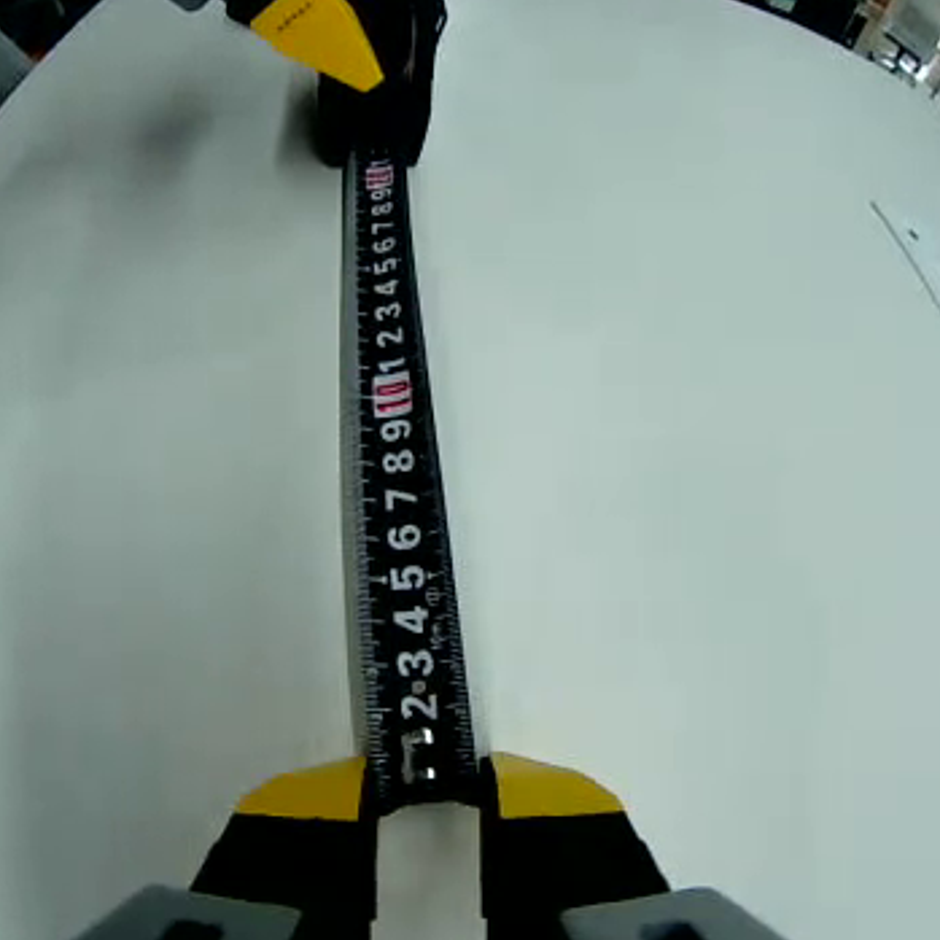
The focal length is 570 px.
(1) will need to grip the black numbered blade, how wide is it
Solution: About 2.1 cm.
(2) the depth at the black numbered blade?
Solution: About 11.3 cm.
